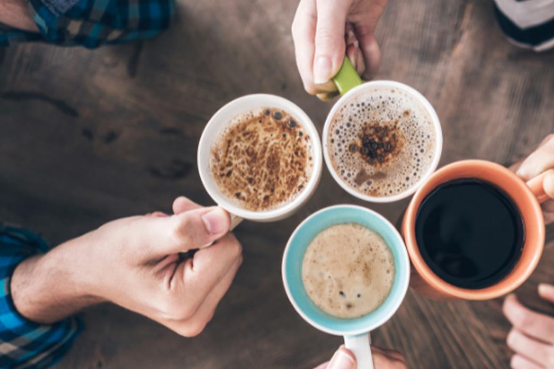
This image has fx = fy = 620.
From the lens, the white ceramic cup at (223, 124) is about 16.2 inches away.
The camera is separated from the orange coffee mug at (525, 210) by 15.3 inches.
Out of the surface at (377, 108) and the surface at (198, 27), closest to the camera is the surface at (377, 108).
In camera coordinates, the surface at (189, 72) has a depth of 20.5 inches.
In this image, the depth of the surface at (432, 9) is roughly 20.7 inches.
